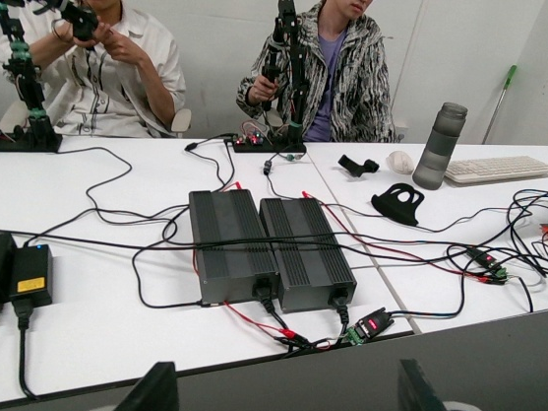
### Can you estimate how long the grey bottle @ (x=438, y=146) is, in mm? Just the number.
218

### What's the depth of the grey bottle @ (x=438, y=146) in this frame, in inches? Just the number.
37.6

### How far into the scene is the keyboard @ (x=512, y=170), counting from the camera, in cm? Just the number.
116.8

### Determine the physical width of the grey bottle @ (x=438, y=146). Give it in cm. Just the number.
6.9

